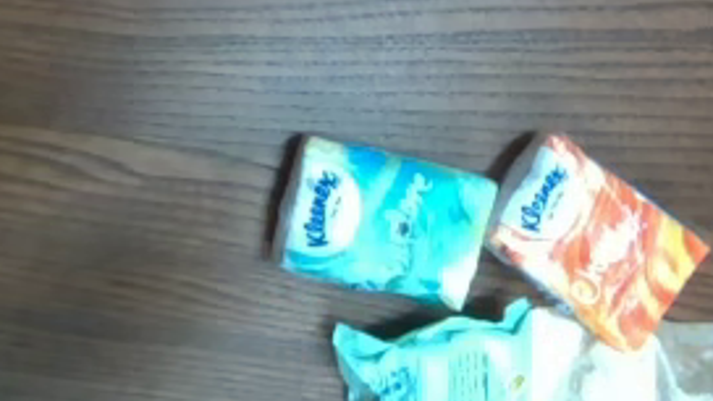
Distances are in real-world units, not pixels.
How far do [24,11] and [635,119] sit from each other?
0.829 feet

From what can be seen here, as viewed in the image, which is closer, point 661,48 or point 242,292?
point 242,292

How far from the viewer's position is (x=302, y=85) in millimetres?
340

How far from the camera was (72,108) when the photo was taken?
1.052 feet

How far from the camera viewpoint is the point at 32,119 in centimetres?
31.7

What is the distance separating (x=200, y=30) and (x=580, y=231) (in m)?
0.165

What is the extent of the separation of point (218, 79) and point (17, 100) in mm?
80

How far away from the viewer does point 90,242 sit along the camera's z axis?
32.8 cm

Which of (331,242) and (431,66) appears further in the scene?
(431,66)

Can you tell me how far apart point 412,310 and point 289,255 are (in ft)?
0.207

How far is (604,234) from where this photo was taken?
34.2 cm

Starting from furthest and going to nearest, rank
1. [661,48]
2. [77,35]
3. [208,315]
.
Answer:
[661,48] > [208,315] > [77,35]

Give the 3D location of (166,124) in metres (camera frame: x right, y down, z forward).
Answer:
(-0.075, -0.030, 0.330)

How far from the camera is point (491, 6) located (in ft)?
1.164

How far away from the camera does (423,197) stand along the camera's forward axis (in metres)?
0.322

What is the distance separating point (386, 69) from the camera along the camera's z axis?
1.140ft

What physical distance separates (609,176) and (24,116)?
0.226 metres

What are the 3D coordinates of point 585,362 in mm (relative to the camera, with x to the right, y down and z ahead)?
(91, 65, 368)

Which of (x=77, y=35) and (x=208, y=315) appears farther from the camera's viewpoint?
(x=208, y=315)

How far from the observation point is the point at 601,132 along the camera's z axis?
0.371 meters

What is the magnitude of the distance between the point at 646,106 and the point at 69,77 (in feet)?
0.777

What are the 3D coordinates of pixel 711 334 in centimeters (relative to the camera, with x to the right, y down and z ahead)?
(14.6, 5.5, 38.8)

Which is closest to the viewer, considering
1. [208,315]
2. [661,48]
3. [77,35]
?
[77,35]
